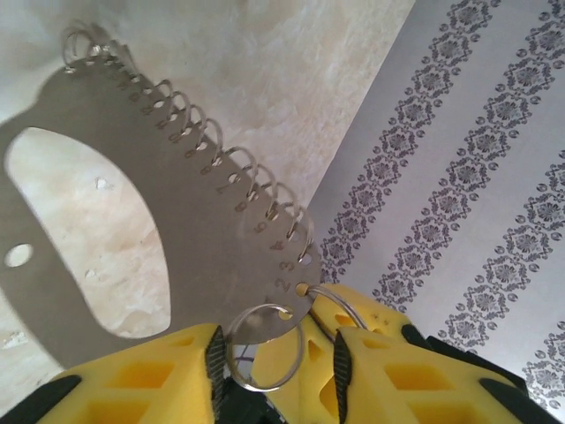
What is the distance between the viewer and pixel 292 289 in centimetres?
10.9

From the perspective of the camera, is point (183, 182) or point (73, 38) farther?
point (73, 38)

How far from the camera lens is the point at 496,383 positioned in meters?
0.062

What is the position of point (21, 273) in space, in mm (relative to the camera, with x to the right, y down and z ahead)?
(-147, 34, 198)

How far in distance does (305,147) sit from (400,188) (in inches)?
10.39

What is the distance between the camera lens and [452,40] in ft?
1.982

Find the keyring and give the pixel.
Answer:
(299, 342)

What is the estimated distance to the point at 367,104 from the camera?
664mm

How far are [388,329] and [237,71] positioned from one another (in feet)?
0.736

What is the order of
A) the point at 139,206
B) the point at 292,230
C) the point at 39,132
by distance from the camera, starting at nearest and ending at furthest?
1. the point at 292,230
2. the point at 39,132
3. the point at 139,206

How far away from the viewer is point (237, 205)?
12.3 cm

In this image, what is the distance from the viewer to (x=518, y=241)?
574 millimetres

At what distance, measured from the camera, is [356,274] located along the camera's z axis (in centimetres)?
68.3

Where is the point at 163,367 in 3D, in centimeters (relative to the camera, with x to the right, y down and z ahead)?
(-2.3, 3.1, 7.1)

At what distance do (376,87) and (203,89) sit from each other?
1.639 ft

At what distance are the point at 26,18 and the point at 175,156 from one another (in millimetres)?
84

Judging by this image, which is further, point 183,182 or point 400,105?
point 400,105

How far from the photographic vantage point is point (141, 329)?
1.136 feet
